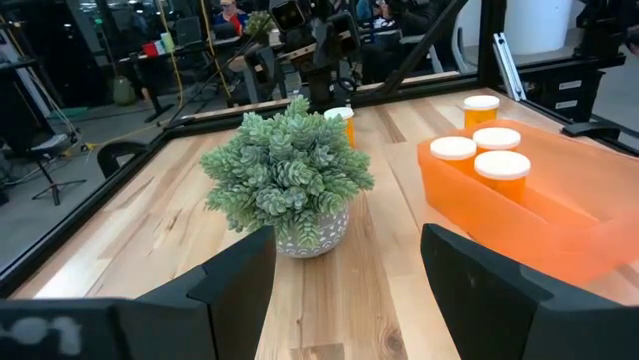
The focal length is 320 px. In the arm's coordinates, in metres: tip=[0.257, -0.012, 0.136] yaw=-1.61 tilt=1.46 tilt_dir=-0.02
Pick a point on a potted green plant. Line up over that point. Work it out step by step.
Potted green plant: pixel (288, 174)
Spot straight below the gripper: below the image
Gap right in the image ≈ -0.044 m
Gap up in the image ≈ 0.143 m
Image right, in the arm's axes = (cos(yaw), sin(yaw)) = (cos(-1.61), sin(-1.61)) = (-0.039, -0.999)
Image up, in the arm's axes = (-sin(yaw), cos(yaw)) = (0.999, -0.039)
Move = gap right * image right + gap up * image up = -0.044 * (-0.039, -0.999) + 0.143 * (0.999, -0.039) = (0.145, 0.038) m
Goal = tip + move = (0.257, -0.012) + (0.145, 0.038) = (0.402, 0.026) m
Distance to move = sqrt(0.145^2 + 0.038^2) = 0.150 m
Already lined up (within 0.02 m)? 0.150 >= 0.02, so no
